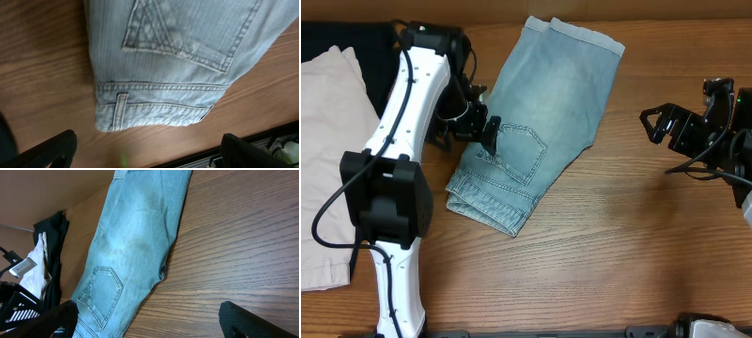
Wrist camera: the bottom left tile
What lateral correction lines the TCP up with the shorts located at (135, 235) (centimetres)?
3 centimeters left to line up with the shorts located at (135, 235).
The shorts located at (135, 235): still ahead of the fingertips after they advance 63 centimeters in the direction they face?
No.
